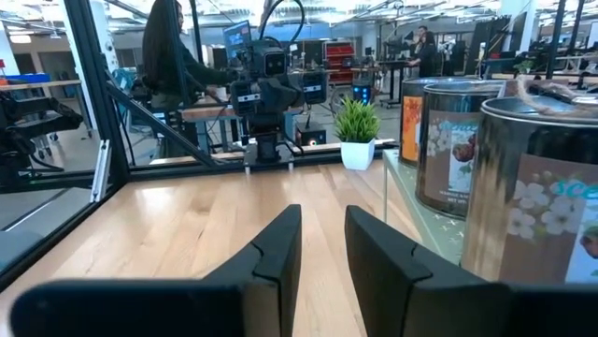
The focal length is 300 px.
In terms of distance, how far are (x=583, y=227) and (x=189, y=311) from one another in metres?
0.130

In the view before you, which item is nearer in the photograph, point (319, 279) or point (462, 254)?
point (462, 254)

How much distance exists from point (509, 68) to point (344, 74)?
6.921 ft

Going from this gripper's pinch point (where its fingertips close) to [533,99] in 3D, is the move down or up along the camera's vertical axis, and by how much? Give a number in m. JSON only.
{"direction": "up", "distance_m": 0.049}

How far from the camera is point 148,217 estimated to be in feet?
1.805

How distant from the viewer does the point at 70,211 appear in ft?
1.951

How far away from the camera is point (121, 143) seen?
70.7 cm

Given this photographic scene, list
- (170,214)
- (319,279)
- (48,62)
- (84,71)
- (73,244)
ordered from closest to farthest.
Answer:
(319,279) → (73,244) → (170,214) → (84,71) → (48,62)

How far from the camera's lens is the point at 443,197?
221 millimetres

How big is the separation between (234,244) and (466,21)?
508.5 cm

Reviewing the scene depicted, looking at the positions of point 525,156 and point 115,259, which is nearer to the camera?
point 525,156

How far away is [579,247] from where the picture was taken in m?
0.105

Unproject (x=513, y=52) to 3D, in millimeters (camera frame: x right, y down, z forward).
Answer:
(2530, -1333, 3516)

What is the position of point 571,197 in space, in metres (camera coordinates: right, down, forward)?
(0.093, 0.010, 0.102)

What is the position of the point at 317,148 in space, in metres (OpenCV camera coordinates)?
(0.059, -0.055, 0.894)

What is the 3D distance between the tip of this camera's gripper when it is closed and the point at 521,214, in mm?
75

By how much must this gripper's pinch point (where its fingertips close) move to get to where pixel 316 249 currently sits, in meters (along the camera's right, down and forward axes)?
(0.016, 0.097, 0.317)

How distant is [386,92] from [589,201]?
511.0 cm

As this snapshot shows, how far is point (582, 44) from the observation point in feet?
9.640

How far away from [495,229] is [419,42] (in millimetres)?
4966

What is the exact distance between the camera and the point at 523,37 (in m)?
3.576

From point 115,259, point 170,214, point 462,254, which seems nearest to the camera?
point 462,254

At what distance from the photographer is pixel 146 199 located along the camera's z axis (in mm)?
626

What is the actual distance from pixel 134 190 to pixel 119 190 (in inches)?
1.50

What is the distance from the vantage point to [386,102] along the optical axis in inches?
189.19

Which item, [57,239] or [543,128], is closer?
[543,128]

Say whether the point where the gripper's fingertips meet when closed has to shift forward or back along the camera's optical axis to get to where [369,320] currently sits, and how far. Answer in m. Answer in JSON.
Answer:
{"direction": "back", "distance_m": 0.027}
